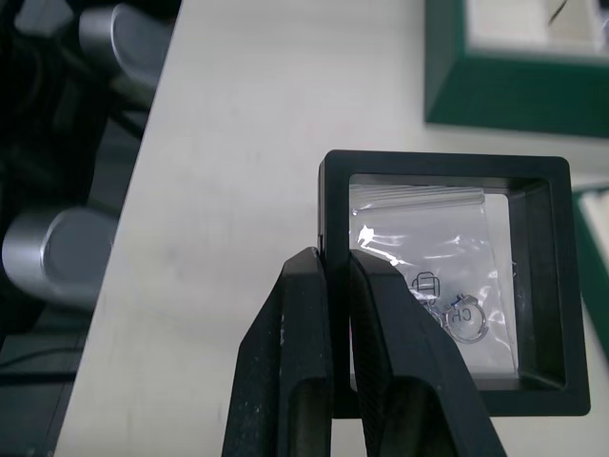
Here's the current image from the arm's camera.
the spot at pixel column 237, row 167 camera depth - 209 millimetres
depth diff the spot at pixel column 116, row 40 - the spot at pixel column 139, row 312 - 209 millimetres
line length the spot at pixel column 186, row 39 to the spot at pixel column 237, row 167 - 99 millimetres
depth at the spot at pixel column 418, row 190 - 111 millimetres
